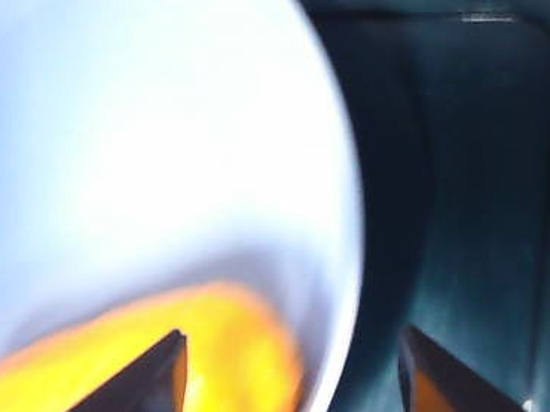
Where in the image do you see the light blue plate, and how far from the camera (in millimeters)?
[70, 100], 223 millimeters

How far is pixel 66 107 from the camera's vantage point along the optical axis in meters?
0.22

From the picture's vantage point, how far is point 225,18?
0.608ft

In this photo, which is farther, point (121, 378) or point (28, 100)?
point (28, 100)

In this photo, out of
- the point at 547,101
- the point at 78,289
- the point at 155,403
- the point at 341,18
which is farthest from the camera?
the point at 78,289

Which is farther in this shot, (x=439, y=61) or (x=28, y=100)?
(x=28, y=100)

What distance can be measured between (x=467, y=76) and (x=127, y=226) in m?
0.12

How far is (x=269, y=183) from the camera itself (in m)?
0.19

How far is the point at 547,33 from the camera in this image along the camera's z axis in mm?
154

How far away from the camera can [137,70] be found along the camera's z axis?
209 mm

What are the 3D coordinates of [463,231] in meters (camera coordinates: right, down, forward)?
(0.047, 0.006, 0.167)

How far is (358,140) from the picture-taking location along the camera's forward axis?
0.18 meters

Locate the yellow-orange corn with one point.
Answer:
(95,380)

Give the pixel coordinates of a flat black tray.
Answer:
(488,130)

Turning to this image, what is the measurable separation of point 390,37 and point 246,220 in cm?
6.5

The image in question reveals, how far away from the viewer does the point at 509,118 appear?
0.528 ft

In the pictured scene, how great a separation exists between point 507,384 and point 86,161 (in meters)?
0.14

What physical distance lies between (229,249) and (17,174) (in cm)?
8.9

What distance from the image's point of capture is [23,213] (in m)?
0.24

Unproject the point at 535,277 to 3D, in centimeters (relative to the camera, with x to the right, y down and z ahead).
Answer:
(6.2, 1.7, 15.9)
